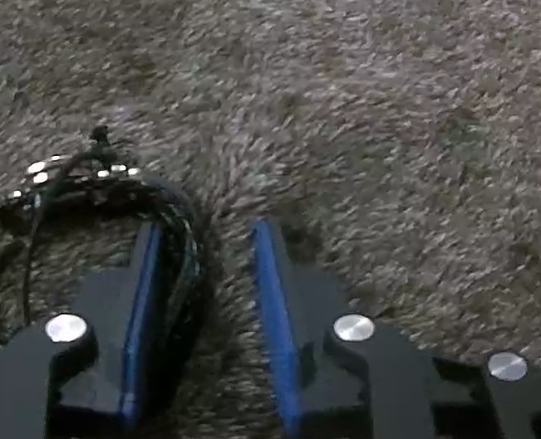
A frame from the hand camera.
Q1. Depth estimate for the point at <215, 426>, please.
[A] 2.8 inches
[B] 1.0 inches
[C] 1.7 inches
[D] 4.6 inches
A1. D

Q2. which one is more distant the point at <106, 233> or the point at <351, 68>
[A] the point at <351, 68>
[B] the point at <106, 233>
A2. A

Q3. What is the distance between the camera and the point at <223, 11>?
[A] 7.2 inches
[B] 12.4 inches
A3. A

